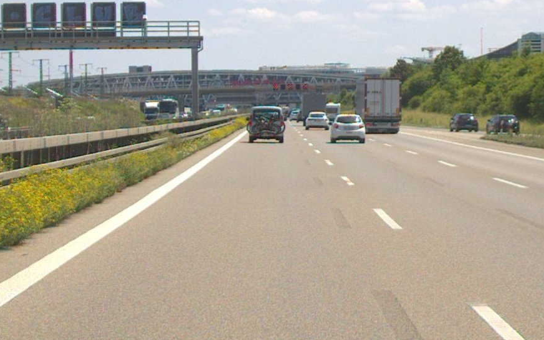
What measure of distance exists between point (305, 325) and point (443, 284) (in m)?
3.99

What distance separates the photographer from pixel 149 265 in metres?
20.9

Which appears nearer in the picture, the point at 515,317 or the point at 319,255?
the point at 515,317

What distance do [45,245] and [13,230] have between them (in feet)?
5.82

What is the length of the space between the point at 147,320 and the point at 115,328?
583 millimetres

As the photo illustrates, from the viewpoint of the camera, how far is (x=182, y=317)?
51.6 feet

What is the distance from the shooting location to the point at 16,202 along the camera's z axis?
79.2 ft

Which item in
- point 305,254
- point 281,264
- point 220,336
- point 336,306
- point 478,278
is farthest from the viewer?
point 305,254

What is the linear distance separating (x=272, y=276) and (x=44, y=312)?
408 cm

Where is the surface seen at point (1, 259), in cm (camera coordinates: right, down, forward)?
(-266, 88, 2106)

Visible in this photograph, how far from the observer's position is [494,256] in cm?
2262

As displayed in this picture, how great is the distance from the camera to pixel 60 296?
1748 cm

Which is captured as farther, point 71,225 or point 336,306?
point 71,225

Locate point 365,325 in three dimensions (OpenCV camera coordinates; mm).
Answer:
(672, 1109, 15340)

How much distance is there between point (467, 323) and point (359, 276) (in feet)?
14.1

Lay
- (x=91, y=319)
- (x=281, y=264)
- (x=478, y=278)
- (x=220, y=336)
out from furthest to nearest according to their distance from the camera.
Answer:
(x=281, y=264) > (x=478, y=278) > (x=91, y=319) > (x=220, y=336)

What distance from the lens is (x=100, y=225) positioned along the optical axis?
92.2ft

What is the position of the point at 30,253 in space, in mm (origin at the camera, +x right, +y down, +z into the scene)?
(-2560, 875, 22717)

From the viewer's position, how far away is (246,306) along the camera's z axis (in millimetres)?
16819

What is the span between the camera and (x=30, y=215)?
23874mm

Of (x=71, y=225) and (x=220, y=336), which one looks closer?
(x=220, y=336)

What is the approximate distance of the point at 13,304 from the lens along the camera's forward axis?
16745mm

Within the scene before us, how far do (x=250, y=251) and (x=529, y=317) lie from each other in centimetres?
759
